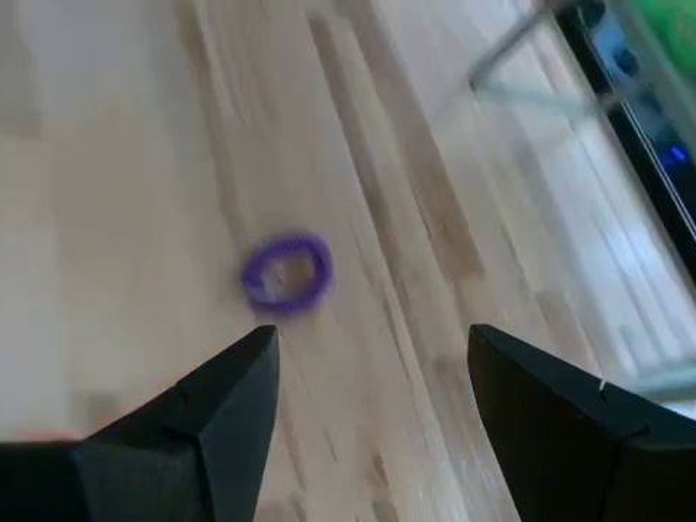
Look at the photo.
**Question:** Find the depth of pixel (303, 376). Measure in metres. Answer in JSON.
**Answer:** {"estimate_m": 0.24}

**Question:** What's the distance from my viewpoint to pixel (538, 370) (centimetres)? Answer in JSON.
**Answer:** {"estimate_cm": 8}

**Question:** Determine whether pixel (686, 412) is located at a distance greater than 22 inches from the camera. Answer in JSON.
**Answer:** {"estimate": false}

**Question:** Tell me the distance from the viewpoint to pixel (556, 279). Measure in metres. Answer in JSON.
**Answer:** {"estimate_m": 0.39}

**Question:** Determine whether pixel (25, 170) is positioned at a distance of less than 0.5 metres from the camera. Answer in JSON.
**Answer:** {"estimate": true}

